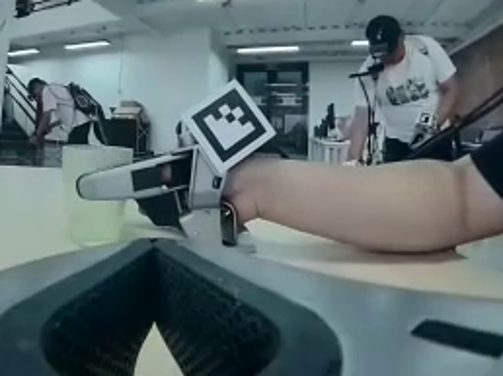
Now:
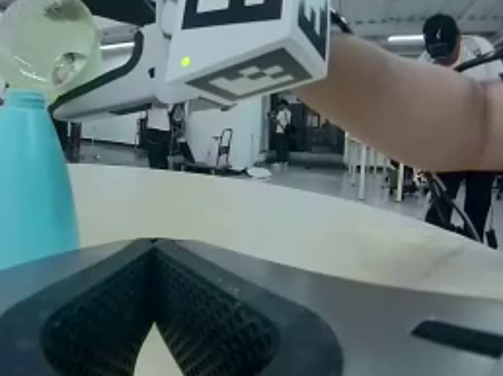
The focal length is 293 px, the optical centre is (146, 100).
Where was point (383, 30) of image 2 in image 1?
[346, 35]
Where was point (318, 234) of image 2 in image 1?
[281, 246]
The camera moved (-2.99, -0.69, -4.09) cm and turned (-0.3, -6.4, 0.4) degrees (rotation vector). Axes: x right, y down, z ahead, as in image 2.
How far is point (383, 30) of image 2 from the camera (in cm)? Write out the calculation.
Same point in image 1: (346, 35)
Lens distortion: too large to triangulate
Estimated depth ≈ 418.1 cm
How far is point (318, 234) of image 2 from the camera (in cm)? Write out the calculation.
Same point in image 1: (281, 246)
Lens distortion: too large to triangulate
Estimated depth ≈ 30.4 cm
